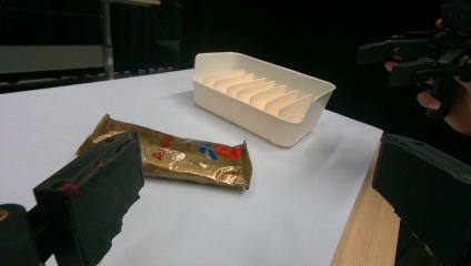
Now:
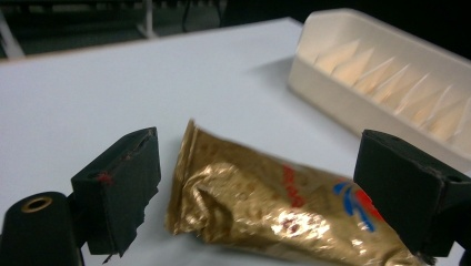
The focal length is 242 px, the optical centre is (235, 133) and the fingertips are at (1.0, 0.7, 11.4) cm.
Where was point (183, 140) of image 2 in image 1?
[99, 122]
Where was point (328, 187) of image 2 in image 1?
[193, 143]
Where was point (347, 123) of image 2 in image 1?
[230, 119]
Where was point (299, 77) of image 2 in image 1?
[198, 94]
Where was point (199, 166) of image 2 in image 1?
[106, 132]
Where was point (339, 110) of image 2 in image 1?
[223, 111]
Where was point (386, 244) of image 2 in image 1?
[221, 165]
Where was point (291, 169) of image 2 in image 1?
[172, 136]
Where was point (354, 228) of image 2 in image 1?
[203, 158]
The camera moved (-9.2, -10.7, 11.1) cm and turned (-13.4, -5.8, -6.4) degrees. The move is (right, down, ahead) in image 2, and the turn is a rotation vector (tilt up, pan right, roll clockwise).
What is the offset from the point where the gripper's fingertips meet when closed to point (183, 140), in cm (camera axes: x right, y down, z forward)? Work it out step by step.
Same point in image 1: (99, 122)
Lens distortion: small
Corrected for the turn = (99, 122) rotated by (13.4, 5.8, 6.4) degrees = (130, 52)
Disparity in y = 52 - 140 = -88 px
Pixels from centre = 52 - 133 = -81 px
Depth = (focal length * move down - pixels from centre * move ahead) / disparity = (242 * (-10.7) - (-81) * 11.1) / (-88) = (-2589.4 - (-899.1)) / (-88) = -1690.3 / (-88) = 19.2 cm
Right of the camera = (x - centre x) * depth / focal length = (183 - 235) * 19.2 / 242 = -4.1 cm
Down from the camera = (y - centre y) * depth / focal length = (140 - 133) * 19.2 / 242 = 0.6 cm
From the fingertips = (right, down, depth) - fingertips = (-4.1, 0.6, 19.2) - (1.0, 0.7, 11.4) = (-5.1, -0.1, 7.8) cm
Is that point where the fingertips would close? no
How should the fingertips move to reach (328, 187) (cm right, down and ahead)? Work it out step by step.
Same point in image 1: (193, 143)
Lens distortion: small
Corrected for the turn = (193, 143) rotated by (13.4, 5.8, 6.4) degrees = (220, 83)
Disparity in x = 220 - 328 = -108 px
Pixels from centre = 220 - 235 = -15 px
Depth = (focal length * move right - pixels from centre * move ahead) / disparity = (242 * (-9.2) - (-15) * 11.1) / (-108) = (-2226.4 - (-166.5)) / (-108) = -2059.9 / (-108) = 19.1 cm
Right of the camera = (x - centre x) * depth / focal length = (328 - 235) * 19.1 / 242 = 7.3 cm
Down from the camera = (y - centre y) * depth / focal length = (187 - 133) * 19.1 / 242 = 4.3 cm
From the fingertips = (right, down, depth) - fingertips = (7.3, 4.3, 19.1) - (1.0, 0.7, 11.4) = (6.3, 3.6, 7.7) cm
Is that point where the fingertips would close? no
